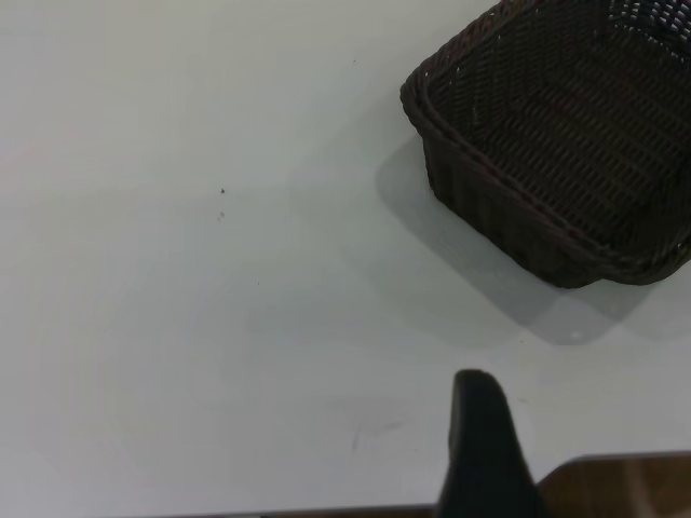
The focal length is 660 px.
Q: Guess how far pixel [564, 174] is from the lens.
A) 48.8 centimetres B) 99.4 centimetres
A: A
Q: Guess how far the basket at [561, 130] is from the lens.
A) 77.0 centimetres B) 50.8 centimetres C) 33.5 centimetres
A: B
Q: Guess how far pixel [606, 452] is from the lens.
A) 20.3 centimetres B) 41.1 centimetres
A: B
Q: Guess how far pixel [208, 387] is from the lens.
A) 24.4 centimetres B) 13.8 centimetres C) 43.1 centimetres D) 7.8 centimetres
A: C
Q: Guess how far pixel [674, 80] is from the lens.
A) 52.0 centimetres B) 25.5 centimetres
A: A
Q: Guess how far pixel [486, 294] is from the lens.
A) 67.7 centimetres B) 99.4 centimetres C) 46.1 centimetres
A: C
